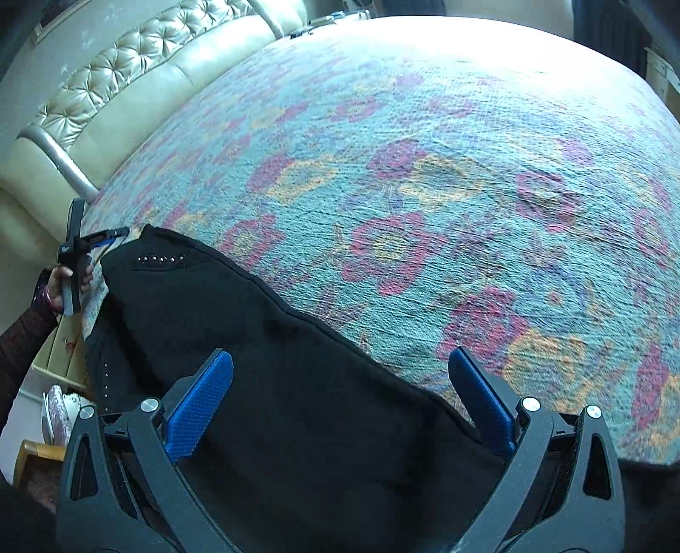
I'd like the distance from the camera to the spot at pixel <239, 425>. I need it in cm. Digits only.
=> 15.0
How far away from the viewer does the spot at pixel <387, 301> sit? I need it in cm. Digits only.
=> 17.9
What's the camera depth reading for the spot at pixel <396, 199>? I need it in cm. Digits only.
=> 22.1
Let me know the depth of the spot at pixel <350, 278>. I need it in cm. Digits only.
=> 19.7
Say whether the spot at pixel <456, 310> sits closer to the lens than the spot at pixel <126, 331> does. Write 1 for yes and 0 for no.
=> 1
